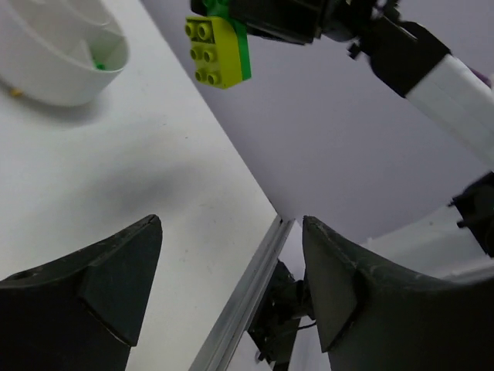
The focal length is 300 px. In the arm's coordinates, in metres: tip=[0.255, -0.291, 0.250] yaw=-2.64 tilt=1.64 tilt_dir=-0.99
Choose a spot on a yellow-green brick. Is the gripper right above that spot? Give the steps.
Yellow-green brick: at (207, 51)
Spot straight below the gripper: (20, 334)
Offset right in the picture ≈ -0.042 m, ignoring height (the point only appears right of the landing spot because of the viewpoint)
Offset up in the picture ≈ 0.120 m
Picture right, in the arm's axes = (cos(yaw), sin(yaw)) = (cos(-2.64), sin(-2.64)) = (-0.877, -0.481)
Picture up, in the arm's axes = (-sin(yaw), cos(yaw)) = (0.481, -0.877)
Move = offset right * picture right + offset up * picture up = -0.042 * (-0.877, -0.481) + 0.120 * (0.481, -0.877) = (0.095, -0.085) m
Target = tip + move = (0.255, -0.291) + (0.095, -0.085) = (0.350, -0.376) m
Length of the move = sqrt(0.095^2 + (-0.085)^2) = 0.127 m
Lined up (within 0.02 m)? 0.127 >= 0.02, so no
